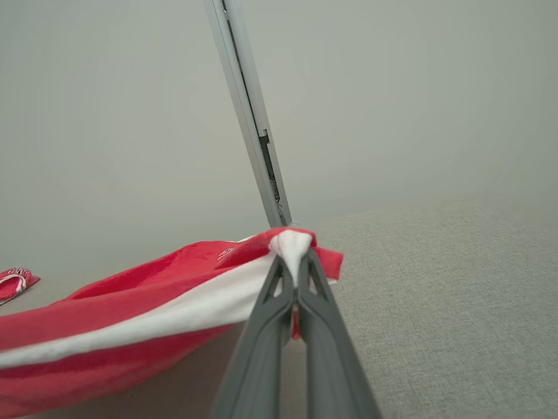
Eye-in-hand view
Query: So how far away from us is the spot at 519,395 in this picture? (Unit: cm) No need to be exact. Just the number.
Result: 16
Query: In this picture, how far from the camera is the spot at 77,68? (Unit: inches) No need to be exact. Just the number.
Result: 28
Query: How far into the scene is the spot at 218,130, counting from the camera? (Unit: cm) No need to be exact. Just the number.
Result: 75
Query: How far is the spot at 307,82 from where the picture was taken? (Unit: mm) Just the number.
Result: 709
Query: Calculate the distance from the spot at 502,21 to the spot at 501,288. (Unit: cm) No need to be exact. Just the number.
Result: 70
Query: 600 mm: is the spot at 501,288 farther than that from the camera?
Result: No.
